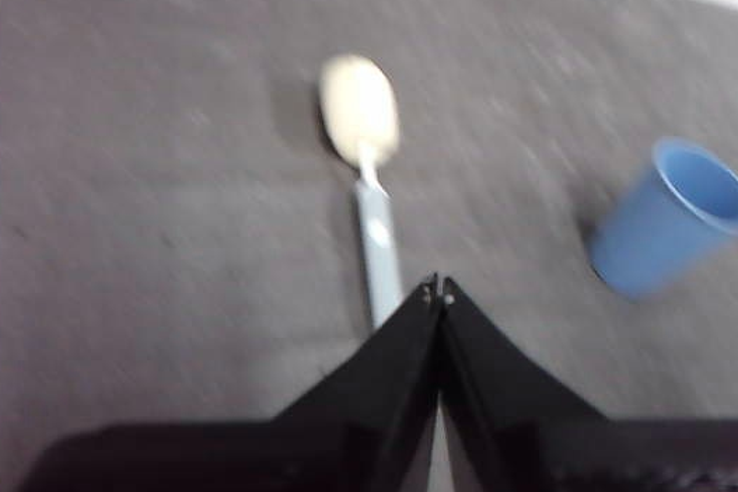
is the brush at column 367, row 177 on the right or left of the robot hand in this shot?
left
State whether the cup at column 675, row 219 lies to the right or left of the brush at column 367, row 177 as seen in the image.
right
